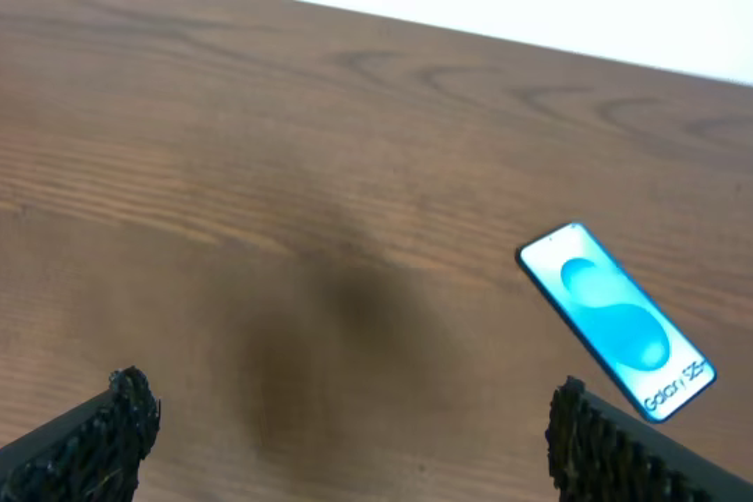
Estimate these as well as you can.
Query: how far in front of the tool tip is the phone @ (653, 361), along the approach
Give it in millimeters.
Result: ~196 millimeters
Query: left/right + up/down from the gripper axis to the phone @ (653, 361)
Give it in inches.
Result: right 8.9 inches, down 5.9 inches
